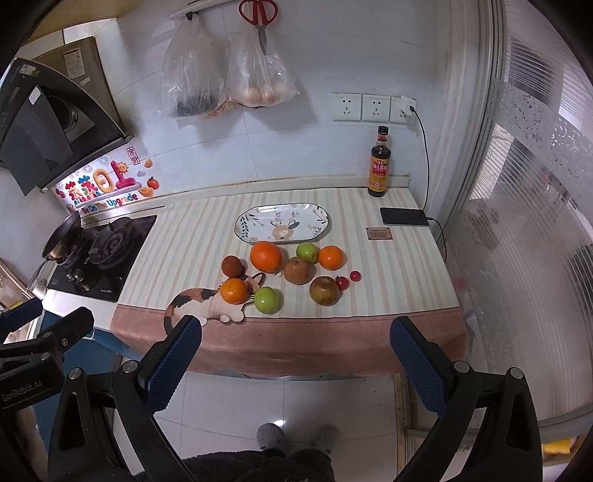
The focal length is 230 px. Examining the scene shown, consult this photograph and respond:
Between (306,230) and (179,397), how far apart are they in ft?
3.959

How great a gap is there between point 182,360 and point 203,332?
45.8cm

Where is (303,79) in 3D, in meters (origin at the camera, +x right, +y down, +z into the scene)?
(0.024, -0.471, 0.497)

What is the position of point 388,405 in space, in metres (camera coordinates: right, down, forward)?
(0.492, 0.803, 0.926)

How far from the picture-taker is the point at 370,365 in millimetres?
487

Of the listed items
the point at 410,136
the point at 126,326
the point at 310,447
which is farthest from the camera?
the point at 310,447

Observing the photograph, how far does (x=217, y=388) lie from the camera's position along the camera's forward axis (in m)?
1.060

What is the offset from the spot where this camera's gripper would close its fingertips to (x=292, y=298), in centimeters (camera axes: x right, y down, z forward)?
(-0.5, 7.2, 40.0)

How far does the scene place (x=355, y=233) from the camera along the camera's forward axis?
2.095 ft

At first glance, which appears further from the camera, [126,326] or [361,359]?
[126,326]

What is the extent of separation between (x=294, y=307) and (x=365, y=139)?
0.545m

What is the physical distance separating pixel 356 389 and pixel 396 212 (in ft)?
2.984

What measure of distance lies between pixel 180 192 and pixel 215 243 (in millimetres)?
334

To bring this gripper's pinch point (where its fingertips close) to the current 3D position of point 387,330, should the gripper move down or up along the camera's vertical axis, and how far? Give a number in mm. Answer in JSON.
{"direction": "down", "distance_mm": 136}

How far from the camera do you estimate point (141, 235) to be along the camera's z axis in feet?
2.443

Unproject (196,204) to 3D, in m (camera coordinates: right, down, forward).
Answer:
(-0.375, -0.181, 0.812)

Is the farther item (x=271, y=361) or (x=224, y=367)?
(x=224, y=367)

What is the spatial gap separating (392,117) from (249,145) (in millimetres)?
460

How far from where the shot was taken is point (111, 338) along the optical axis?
1.836 ft

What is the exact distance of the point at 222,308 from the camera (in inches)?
20.86

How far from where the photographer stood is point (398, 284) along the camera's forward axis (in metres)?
0.520

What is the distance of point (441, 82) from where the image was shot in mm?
424

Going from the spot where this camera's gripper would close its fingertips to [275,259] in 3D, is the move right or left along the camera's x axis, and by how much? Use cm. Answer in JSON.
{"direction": "left", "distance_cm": 4.6}

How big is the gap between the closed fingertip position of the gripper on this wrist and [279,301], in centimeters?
40.8

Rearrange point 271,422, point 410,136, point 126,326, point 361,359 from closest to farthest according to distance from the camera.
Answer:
point 361,359, point 126,326, point 410,136, point 271,422

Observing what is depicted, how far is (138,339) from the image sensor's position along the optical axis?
0.489m
